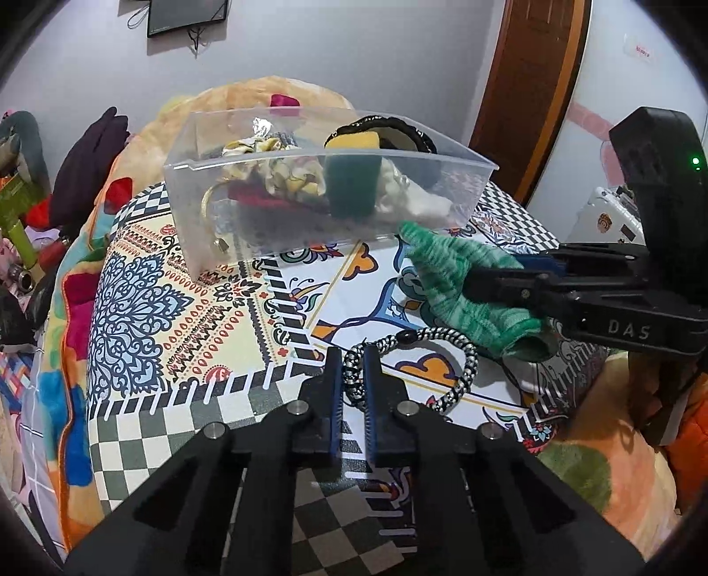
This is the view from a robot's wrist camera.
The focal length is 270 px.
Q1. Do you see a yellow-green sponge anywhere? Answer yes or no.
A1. Yes.

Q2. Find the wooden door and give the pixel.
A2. column 527, row 89

